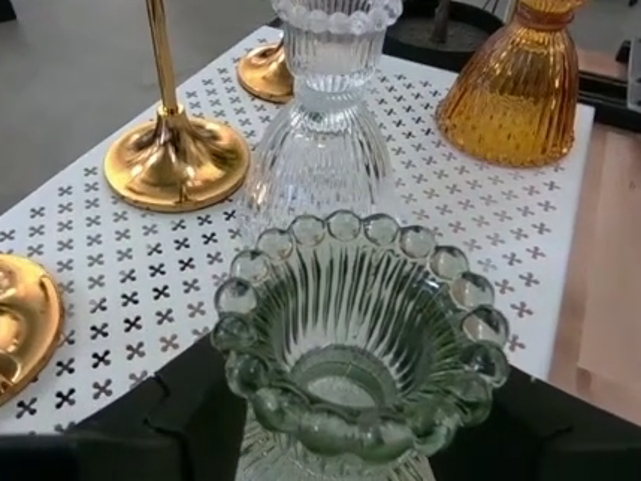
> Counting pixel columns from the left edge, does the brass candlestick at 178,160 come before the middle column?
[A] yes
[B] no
[A]
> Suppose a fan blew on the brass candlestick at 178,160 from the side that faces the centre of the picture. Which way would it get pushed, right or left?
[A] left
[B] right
[A]
